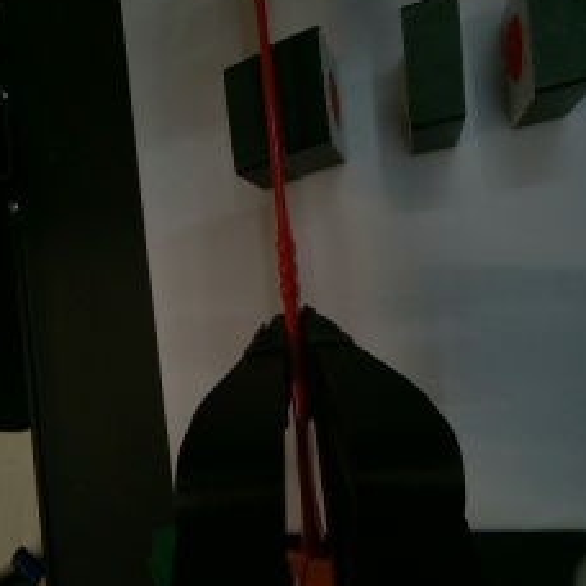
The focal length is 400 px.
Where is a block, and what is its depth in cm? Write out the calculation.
Pixel: (435, 109)
Opposite edges: (407, 73), (461, 70)
Size in pixels = sqrt((461 - 407)^2 + (73 - 70)^2) = 54 px
Physical size: about 1.9 cm
Depth = focal length * physical size / size in pixels = 400 * 1.9 / 54 = 14.1 cm
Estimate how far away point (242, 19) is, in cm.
21.3
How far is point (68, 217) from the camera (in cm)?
25.6
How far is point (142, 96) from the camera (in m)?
0.235
